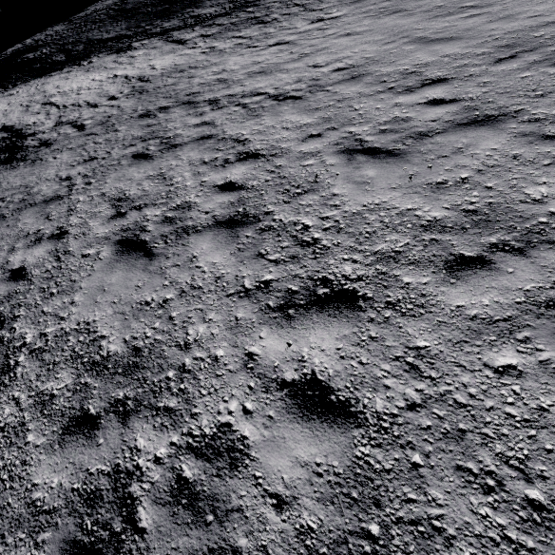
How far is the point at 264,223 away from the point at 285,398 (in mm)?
2570

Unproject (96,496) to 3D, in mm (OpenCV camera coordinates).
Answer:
(-1491, 1802, 2472)

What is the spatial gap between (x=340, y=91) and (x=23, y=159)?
11984mm

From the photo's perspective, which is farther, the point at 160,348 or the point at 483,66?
the point at 483,66

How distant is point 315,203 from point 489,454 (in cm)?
337

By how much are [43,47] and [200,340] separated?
4187cm

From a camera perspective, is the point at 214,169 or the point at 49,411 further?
the point at 214,169

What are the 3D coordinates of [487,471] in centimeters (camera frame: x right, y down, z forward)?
(132, 123, 198)

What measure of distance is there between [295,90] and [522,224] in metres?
7.09

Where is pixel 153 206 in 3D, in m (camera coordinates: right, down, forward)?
(-2.37, -1.35, 5.71)

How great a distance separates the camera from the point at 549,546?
5.61ft

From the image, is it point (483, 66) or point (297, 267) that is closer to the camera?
point (297, 267)

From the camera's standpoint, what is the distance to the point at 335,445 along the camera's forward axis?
2.28 m

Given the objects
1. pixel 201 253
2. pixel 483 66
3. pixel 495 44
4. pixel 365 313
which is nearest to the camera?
pixel 365 313

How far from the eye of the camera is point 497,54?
6.39 metres

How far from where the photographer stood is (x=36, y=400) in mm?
3298

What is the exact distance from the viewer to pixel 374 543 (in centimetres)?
189

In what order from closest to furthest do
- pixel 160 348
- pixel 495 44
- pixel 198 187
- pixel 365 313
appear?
pixel 365 313, pixel 160 348, pixel 198 187, pixel 495 44

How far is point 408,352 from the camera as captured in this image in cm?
261

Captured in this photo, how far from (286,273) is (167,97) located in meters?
11.9

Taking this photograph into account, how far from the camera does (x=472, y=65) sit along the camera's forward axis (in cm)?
635

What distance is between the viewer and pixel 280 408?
2.57 meters

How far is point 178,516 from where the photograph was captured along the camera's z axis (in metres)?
2.24
